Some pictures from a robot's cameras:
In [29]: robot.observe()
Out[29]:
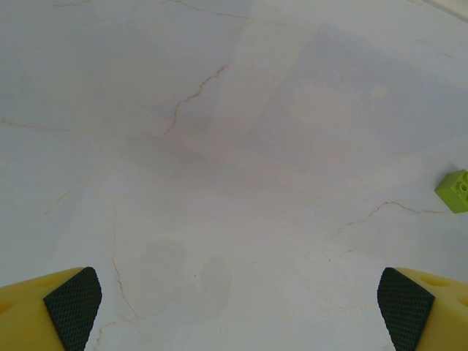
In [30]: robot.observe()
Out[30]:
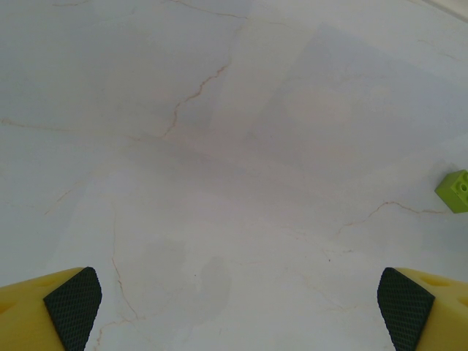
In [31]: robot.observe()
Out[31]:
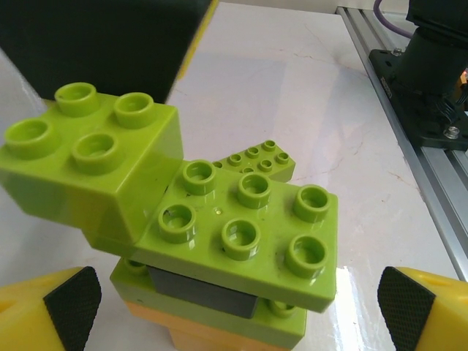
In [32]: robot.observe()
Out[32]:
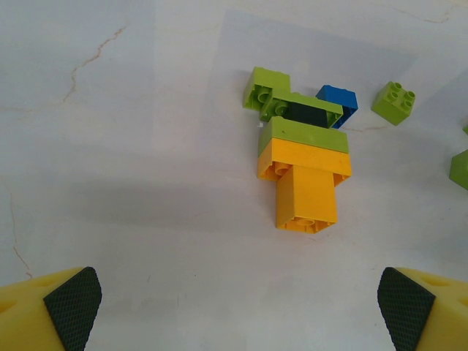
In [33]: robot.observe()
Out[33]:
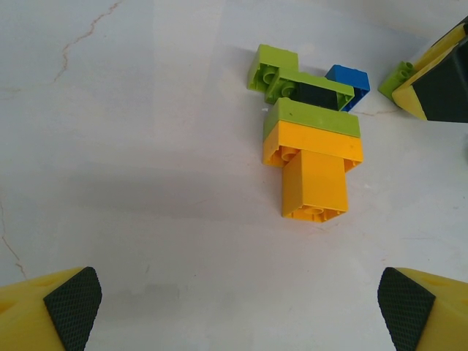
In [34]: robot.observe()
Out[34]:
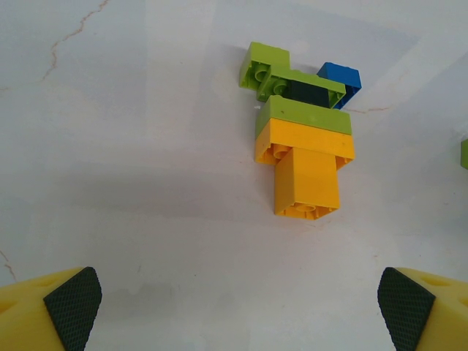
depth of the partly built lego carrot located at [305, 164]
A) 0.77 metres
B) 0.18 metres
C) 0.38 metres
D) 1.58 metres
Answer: B) 0.18 metres
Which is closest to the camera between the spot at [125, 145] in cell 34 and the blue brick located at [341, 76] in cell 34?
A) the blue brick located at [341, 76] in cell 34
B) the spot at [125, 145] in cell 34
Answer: B) the spot at [125, 145] in cell 34
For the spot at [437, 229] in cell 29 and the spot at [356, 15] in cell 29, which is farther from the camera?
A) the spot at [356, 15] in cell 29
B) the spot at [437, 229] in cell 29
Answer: A) the spot at [356, 15] in cell 29
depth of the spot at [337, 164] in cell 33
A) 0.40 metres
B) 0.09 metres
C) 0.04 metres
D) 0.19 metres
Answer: D) 0.19 metres
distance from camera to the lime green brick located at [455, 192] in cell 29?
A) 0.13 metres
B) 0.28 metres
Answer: B) 0.28 metres
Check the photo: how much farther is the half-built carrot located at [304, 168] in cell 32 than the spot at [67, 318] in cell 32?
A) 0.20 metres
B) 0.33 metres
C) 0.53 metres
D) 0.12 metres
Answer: D) 0.12 metres
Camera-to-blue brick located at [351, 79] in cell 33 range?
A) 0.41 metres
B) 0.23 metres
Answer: B) 0.23 metres
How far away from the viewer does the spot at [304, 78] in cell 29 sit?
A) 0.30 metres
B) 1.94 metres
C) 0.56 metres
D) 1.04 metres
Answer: A) 0.30 metres
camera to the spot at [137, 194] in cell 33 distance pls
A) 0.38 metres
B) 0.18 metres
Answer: B) 0.18 metres
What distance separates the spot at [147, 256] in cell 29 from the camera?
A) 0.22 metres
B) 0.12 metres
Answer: A) 0.22 metres
